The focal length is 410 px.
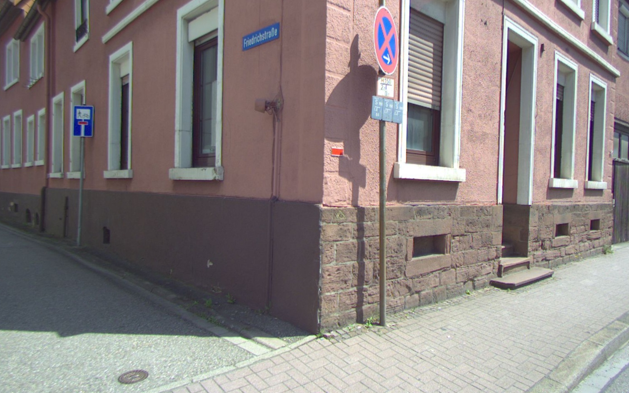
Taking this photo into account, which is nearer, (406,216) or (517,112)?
(406,216)

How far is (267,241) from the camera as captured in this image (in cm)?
424

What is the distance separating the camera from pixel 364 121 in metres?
4.01

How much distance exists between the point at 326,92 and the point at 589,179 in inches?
293

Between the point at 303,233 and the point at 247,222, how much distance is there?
0.90 m

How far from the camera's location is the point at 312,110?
3.83m

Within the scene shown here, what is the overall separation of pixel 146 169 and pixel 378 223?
4.19m

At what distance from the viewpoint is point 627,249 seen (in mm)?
10187

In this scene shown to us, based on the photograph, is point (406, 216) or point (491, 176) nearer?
point (406, 216)

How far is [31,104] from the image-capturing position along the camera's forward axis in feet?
45.8

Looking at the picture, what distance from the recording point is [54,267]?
6.34m

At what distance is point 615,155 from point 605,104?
1569mm

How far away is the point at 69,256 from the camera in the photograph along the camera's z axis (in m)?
7.37

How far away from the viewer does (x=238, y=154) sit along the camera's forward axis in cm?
472

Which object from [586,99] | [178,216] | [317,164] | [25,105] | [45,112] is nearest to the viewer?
[317,164]

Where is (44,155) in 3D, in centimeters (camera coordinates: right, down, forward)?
(-779, -114, 1178)

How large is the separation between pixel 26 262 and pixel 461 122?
23.0 feet

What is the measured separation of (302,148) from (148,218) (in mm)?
3602

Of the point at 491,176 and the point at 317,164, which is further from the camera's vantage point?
the point at 491,176

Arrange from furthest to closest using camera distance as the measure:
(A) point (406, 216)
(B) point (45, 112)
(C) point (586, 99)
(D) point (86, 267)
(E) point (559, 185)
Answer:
(B) point (45, 112), (C) point (586, 99), (E) point (559, 185), (D) point (86, 267), (A) point (406, 216)

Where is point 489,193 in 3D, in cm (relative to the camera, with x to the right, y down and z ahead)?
(242, -4, 582)

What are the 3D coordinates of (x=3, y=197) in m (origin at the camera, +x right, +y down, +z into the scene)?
(-13.41, 0.06, 17.52)

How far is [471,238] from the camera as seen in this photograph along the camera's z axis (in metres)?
5.45
